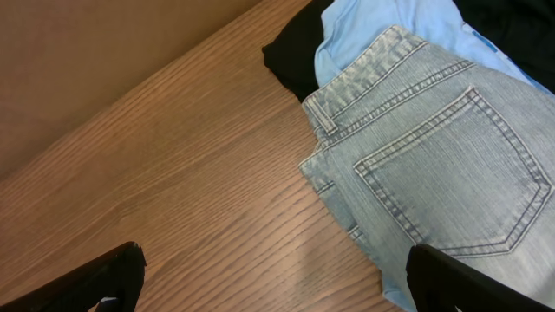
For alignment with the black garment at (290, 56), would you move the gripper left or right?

Right, judging by the image.

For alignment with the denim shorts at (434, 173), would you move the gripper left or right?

Right, judging by the image.

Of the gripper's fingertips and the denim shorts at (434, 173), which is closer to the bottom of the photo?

The gripper's fingertips are closer to the bottom edge than the denim shorts at (434, 173).

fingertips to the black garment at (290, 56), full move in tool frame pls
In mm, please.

The fingertips will meet the black garment at (290, 56) after a gripper-frame move of 17 mm right, 38 mm up and 287 mm forward.

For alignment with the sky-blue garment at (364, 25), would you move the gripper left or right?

Right, judging by the image.

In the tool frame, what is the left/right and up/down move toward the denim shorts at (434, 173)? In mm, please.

In the tool frame, pointing the fingers straight at the denim shorts at (434, 173) calls for a shift of 143 mm right and 50 mm down.

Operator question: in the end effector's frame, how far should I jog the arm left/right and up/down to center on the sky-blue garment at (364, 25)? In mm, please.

Move the gripper 97 mm right and 73 mm up.

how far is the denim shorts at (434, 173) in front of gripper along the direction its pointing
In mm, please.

153 mm.

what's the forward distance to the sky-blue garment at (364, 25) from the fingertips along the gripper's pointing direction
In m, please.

About 0.271 m.

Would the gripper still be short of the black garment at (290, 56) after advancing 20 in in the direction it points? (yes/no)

No

